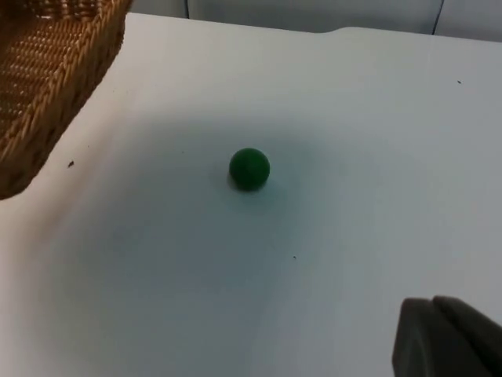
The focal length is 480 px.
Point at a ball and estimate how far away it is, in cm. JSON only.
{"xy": [249, 168], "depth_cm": 48.6}
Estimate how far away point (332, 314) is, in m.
0.417
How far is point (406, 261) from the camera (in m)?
0.451
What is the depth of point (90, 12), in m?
0.454
